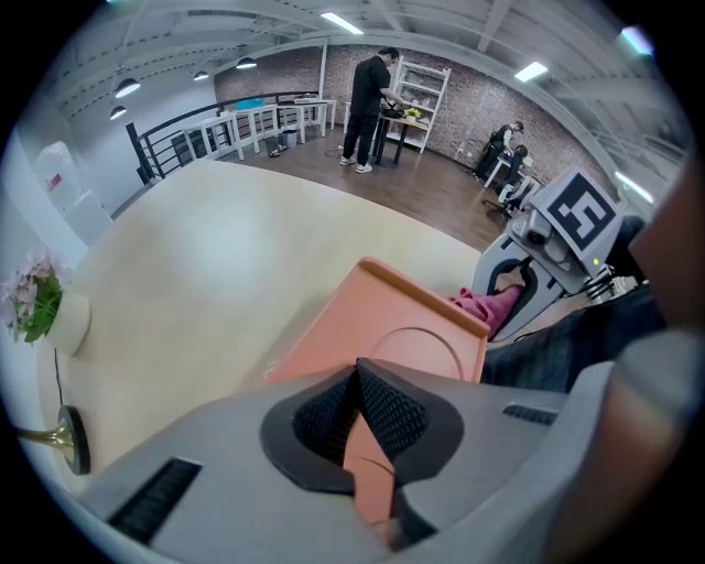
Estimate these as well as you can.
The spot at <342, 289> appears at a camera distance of 0.14 meters.
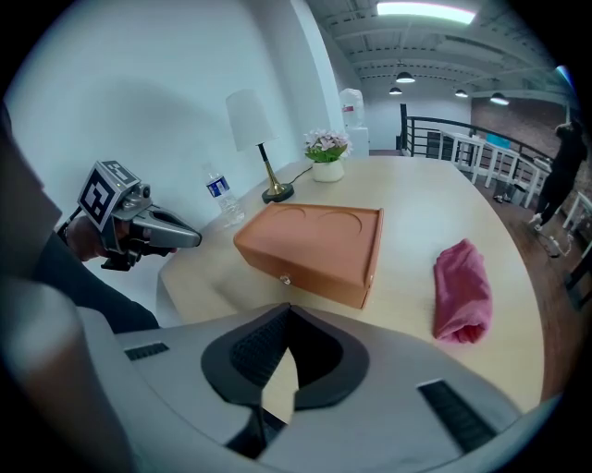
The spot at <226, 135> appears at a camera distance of 0.55 meters.
